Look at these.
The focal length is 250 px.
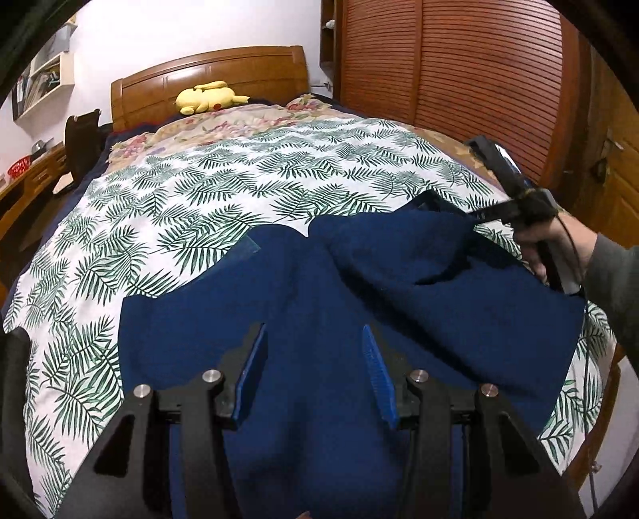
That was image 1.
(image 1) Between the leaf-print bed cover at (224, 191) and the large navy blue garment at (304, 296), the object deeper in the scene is the leaf-print bed cover.
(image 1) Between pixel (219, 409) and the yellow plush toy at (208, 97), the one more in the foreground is pixel (219, 409).
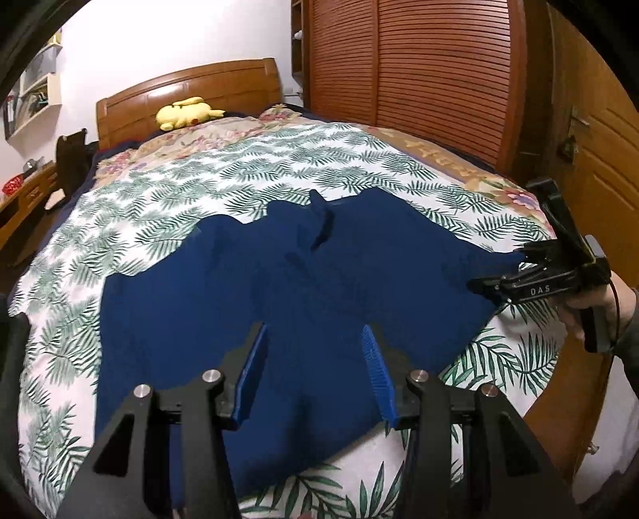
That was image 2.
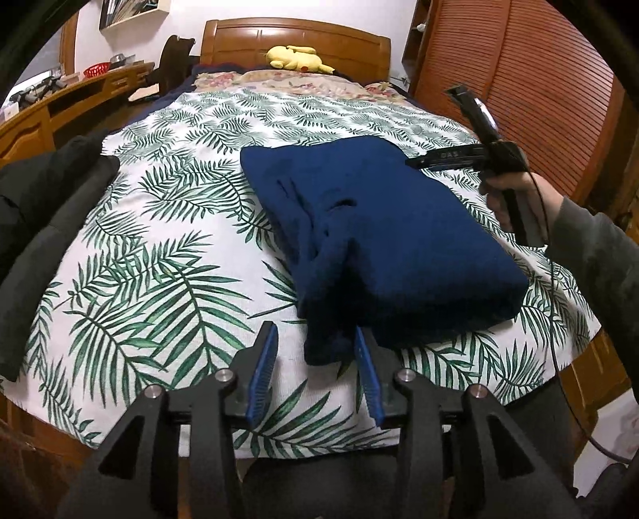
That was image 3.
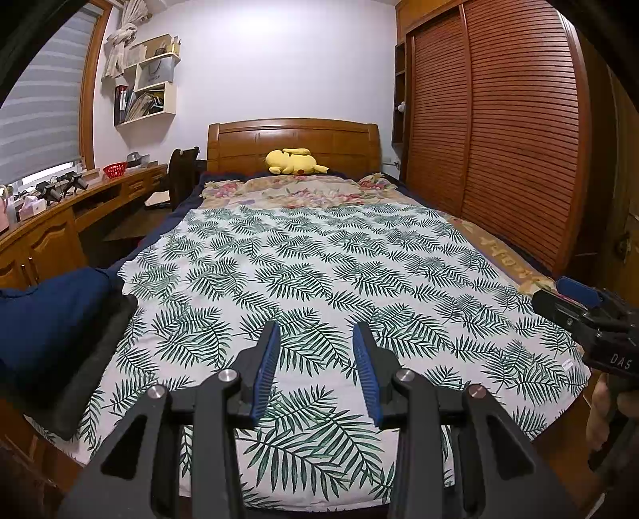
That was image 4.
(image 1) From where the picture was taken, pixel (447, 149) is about 59 centimeters away.
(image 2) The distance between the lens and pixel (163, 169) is 75 centimeters.
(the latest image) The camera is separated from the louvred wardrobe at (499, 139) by 77 centimeters.
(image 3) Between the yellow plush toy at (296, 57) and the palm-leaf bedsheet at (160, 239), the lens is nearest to the palm-leaf bedsheet.
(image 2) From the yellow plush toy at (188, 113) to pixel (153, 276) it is 149 centimeters.
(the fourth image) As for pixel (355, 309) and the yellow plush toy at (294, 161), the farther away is the yellow plush toy at (294, 161).
